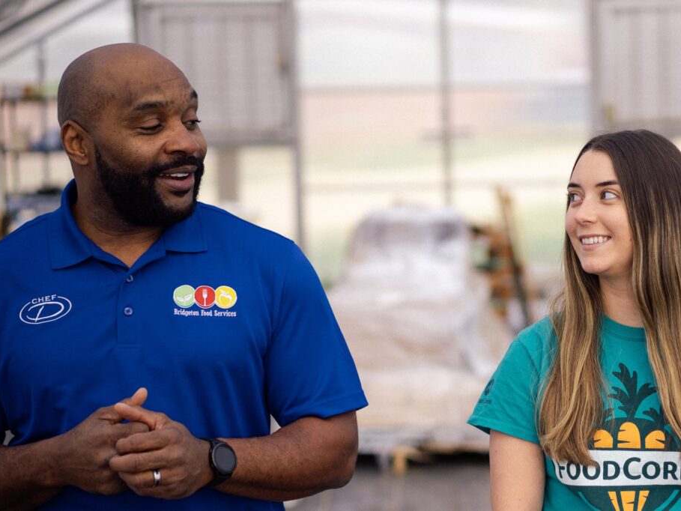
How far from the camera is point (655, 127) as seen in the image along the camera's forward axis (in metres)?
5.75

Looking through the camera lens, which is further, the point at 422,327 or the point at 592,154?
the point at 422,327

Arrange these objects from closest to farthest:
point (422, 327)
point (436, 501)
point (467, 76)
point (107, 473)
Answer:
1. point (107, 473)
2. point (436, 501)
3. point (422, 327)
4. point (467, 76)

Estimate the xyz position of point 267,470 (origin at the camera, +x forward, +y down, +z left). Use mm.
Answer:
(1513, 307, 104)

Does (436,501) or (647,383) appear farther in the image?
(436,501)

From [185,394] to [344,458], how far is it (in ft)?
0.86

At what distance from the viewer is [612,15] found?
18.9 feet

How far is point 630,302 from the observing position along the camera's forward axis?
163 cm

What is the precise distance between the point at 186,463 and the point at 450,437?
301 cm

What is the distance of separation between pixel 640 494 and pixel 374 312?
4.07m

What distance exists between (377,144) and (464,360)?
7677 mm

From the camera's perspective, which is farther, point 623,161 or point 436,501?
point 436,501

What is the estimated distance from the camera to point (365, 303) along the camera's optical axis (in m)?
5.69

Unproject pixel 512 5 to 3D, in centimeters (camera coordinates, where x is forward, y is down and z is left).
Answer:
(1188, -282, -194)

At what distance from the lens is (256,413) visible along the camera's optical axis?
62.8 inches

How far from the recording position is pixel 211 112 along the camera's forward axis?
5.68 m

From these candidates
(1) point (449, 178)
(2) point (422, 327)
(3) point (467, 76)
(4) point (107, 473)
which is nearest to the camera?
(4) point (107, 473)

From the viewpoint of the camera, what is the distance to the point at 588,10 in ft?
19.4

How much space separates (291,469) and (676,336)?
603 millimetres

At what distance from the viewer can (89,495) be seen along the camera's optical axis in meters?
1.55

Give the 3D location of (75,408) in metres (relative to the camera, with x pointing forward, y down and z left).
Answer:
(1.53, 0.22, 0.38)

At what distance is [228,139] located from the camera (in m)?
5.69

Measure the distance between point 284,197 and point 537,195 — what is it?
3047 millimetres
